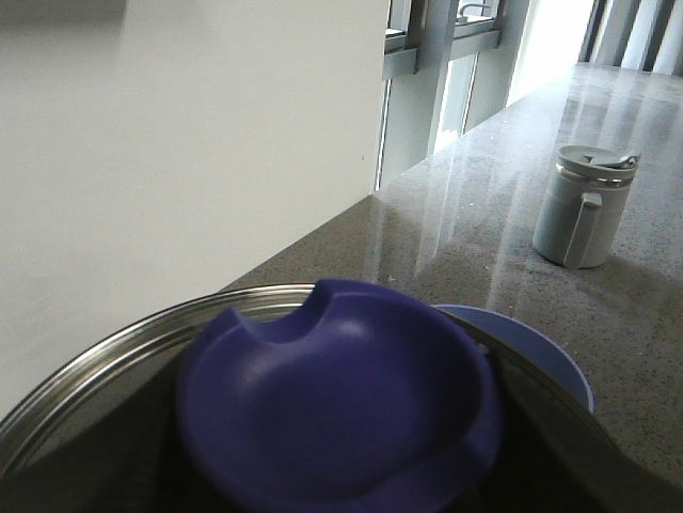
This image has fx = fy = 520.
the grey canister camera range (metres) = 0.576
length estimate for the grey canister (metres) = 0.143
